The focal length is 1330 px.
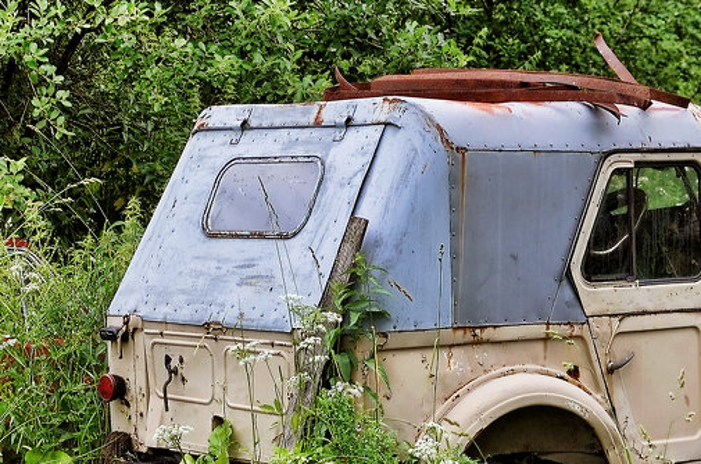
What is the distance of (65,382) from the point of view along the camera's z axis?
6.10 m

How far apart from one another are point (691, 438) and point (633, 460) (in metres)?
0.44

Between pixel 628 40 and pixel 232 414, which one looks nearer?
pixel 232 414

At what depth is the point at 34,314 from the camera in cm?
617

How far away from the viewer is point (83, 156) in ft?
30.2

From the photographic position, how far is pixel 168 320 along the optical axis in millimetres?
5615

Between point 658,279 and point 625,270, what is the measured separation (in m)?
0.21

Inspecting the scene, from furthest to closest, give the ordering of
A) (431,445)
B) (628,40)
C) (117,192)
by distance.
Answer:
(628,40), (117,192), (431,445)

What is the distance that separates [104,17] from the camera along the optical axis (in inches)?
323

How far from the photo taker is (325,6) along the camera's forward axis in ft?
30.3

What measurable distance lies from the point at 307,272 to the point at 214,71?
11.3 ft

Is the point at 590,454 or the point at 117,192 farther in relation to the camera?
the point at 117,192

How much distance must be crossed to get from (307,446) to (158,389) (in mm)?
1169

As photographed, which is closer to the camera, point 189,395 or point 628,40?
point 189,395

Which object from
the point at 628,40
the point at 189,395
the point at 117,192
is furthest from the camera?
the point at 628,40

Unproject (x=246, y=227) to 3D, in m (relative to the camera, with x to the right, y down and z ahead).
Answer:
(-0.45, -0.02, 5.78)

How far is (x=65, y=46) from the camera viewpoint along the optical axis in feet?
29.7

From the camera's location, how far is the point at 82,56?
9.25 m

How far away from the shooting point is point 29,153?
28.4ft

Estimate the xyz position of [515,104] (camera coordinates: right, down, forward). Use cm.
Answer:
(72, -56, 588)

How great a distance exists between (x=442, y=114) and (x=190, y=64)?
11.0 ft

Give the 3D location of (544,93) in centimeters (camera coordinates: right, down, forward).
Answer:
(87, -62, 605)

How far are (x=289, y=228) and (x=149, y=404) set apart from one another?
3.20ft
